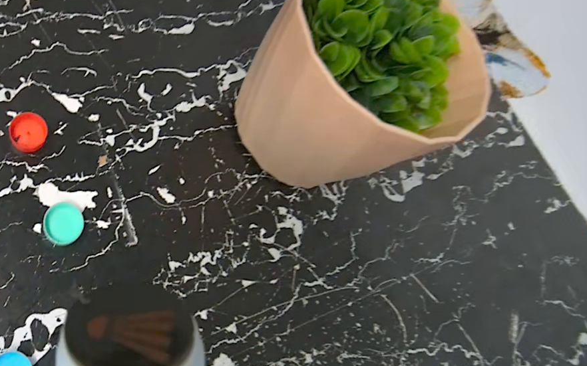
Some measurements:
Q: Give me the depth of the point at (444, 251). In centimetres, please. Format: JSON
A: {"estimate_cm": 44}
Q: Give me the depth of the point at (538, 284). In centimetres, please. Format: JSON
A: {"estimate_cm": 49}
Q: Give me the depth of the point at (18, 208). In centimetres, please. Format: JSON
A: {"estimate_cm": 26}
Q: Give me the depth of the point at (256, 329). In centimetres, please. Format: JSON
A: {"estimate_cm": 32}
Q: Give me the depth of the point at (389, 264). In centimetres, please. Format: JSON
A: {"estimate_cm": 41}
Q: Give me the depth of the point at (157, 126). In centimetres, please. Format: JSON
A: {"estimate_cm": 33}
